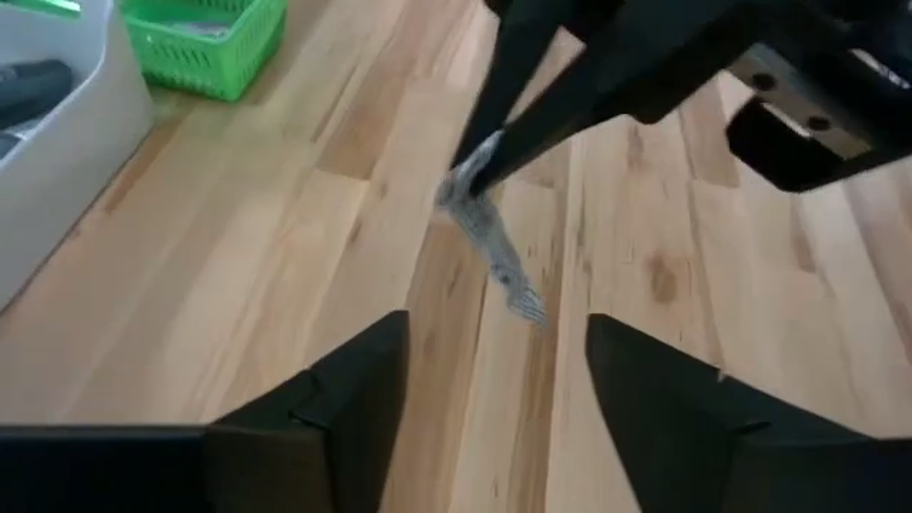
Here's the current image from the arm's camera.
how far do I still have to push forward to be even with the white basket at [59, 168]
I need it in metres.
0.140
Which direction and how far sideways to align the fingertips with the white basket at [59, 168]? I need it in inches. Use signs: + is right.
-8.5
